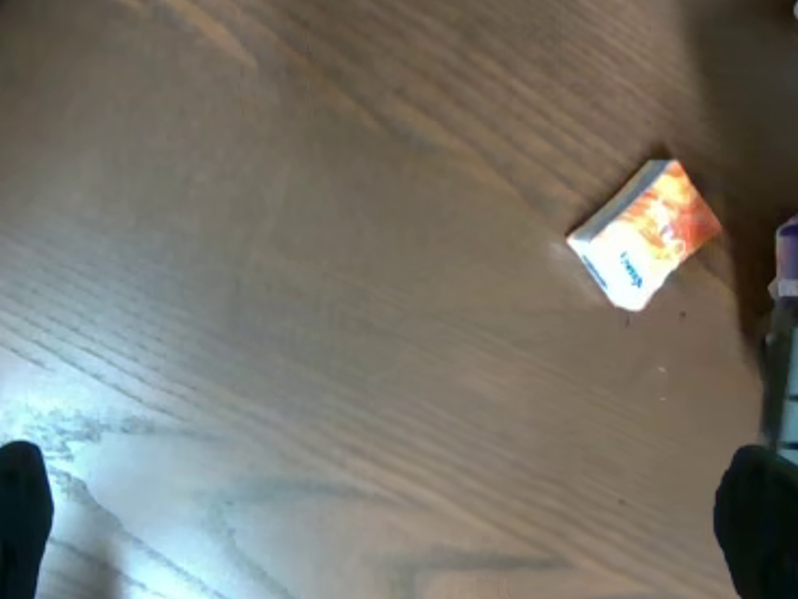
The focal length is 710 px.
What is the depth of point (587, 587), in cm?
41.9
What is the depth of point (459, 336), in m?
0.396
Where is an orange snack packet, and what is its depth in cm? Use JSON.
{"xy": [656, 223], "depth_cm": 38.3}
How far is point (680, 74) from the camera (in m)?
0.422
